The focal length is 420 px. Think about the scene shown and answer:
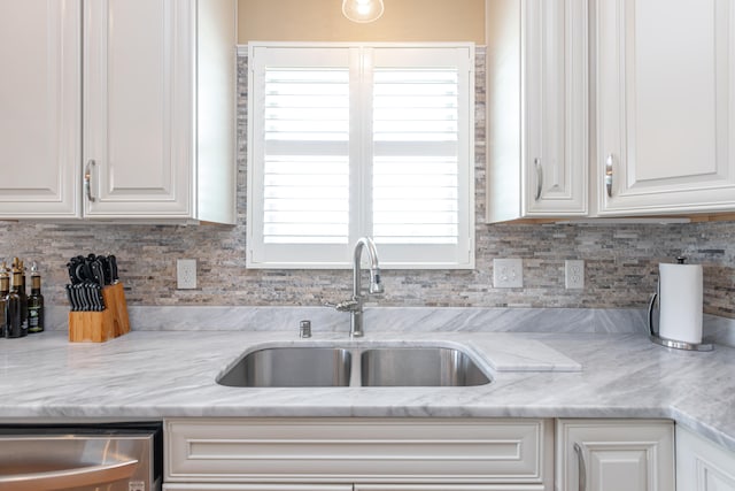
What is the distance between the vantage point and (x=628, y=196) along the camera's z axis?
128cm

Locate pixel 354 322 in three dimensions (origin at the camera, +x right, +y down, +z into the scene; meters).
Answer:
(-0.05, 0.30, 1.62)

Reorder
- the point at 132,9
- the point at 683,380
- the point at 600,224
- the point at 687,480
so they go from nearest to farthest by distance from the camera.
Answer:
the point at 687,480, the point at 683,380, the point at 132,9, the point at 600,224

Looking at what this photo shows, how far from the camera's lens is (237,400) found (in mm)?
993

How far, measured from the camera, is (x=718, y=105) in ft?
3.52

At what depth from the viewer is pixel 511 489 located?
1.00 meters

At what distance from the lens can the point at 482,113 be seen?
1.74m

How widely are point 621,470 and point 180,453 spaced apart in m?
1.05

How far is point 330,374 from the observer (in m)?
1.59

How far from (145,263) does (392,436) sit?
1277mm

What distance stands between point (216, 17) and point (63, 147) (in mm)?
710

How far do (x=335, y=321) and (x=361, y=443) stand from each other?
2.45ft

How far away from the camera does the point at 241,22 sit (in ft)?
5.77

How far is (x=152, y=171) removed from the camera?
54.1 inches

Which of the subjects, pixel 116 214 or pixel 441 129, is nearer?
pixel 116 214

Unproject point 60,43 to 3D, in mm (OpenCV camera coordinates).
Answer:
(-1012, -666, 1371)

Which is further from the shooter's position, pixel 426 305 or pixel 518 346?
pixel 426 305

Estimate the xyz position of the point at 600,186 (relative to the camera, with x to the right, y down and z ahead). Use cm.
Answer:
(76, -19, 136)

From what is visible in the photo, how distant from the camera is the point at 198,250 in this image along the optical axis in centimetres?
174

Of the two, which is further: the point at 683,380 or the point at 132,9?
the point at 132,9

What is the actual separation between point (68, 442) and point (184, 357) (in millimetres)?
402

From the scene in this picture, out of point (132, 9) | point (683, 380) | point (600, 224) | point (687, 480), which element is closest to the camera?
point (687, 480)

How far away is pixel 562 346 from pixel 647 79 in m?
0.90
